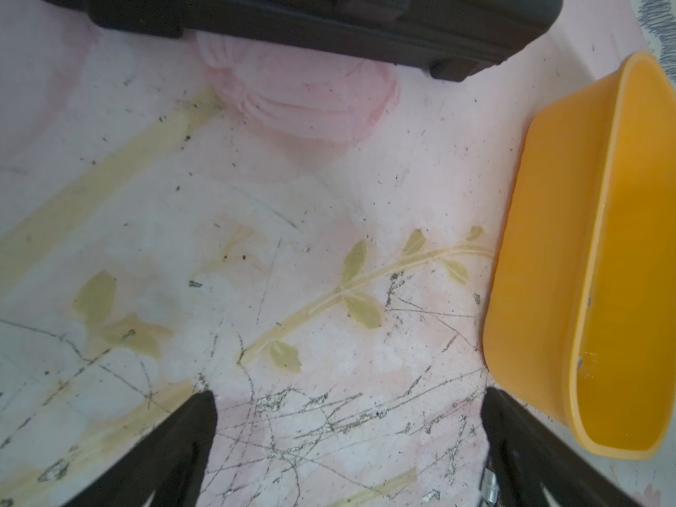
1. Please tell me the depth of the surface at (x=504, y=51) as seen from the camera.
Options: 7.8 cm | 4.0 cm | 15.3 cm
15.3 cm
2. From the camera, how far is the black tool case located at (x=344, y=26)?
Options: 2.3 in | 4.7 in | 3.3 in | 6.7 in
4.7 in
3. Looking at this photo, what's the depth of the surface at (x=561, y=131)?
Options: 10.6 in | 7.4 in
7.4 in
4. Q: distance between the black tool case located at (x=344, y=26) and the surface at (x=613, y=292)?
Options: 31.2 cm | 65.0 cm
31.2 cm
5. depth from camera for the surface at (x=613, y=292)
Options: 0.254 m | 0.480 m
0.254 m
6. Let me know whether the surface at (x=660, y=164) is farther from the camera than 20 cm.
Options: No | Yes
Yes
